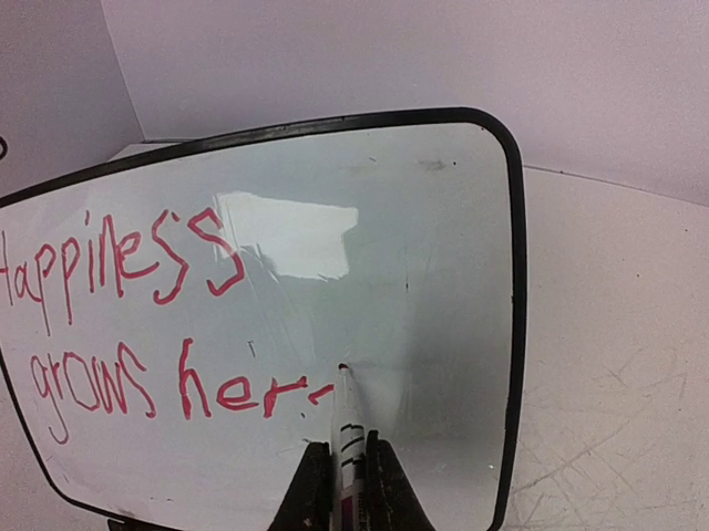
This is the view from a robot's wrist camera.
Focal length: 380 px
Input: Say the depth of the white marker located at x=351, y=425. Measure in centimeters.
Output: The white marker located at x=351, y=425 sits about 9.9cm away.
Input: Taking 80cm as the threshold, is the spot at pixel x=584, y=41 beyond it from the camera? Answer yes or no.
Output: no
Input: closest to cam between the spot at pixel x=641, y=460 and the spot at pixel x=641, y=105?
Output: The spot at pixel x=641, y=460 is closer.
Input: Out of the spot at pixel x=646, y=402 and the spot at pixel x=644, y=184, which one is the farther away?
Output: The spot at pixel x=644, y=184 is more distant.
Input: Checking: how far is the spot at pixel x=644, y=184 from the spot at pixel x=646, y=402, in centimeters?
Output: It's about 37.7cm.
